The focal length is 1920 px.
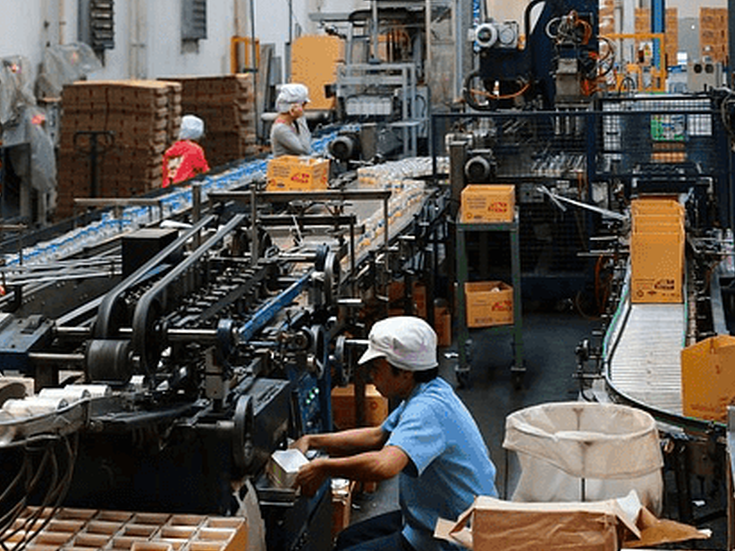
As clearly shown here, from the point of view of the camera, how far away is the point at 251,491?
228 inches

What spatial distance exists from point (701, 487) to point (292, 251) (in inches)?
88.2

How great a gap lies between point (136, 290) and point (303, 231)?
3.64m

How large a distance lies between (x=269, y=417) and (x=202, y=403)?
0.23m

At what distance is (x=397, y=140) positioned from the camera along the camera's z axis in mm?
18392

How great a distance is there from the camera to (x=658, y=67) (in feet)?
73.1

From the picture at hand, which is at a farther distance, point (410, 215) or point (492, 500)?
point (410, 215)

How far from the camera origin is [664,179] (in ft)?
44.6

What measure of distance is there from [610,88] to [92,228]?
9.42m

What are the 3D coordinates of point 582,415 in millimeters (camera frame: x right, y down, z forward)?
(773, 517, 7246)

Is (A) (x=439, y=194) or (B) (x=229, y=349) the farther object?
(A) (x=439, y=194)

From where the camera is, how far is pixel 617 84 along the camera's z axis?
19089mm

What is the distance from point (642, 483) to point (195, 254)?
1.90 m

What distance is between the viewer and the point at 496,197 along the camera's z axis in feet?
40.3

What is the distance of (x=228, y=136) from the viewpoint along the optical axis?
21272 millimetres

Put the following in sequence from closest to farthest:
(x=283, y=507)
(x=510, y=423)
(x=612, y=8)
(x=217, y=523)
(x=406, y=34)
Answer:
(x=217, y=523)
(x=283, y=507)
(x=510, y=423)
(x=406, y=34)
(x=612, y=8)

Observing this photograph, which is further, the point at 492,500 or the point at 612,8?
the point at 612,8

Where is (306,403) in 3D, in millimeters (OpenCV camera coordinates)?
(-207, 435, 6575)

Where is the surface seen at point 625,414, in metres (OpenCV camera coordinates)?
(0.92, 0.51, 7.20)

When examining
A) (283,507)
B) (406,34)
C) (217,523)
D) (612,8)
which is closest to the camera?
(217,523)

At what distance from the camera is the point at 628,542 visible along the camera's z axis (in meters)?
5.99

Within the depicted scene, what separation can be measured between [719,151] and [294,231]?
5.16 meters

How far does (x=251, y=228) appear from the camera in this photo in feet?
23.7
